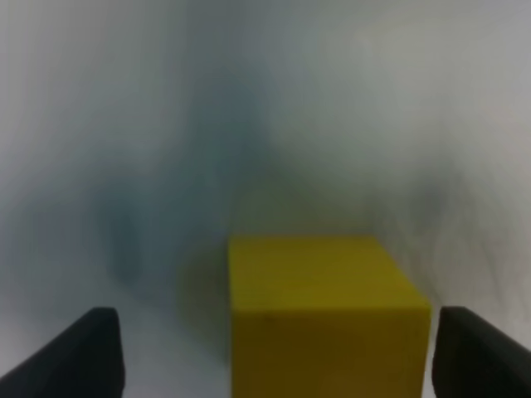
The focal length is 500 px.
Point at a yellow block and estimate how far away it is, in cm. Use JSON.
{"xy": [330, 322], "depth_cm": 10.5}
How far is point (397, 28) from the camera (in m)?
0.12
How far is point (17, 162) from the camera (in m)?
0.13
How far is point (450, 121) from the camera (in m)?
0.13
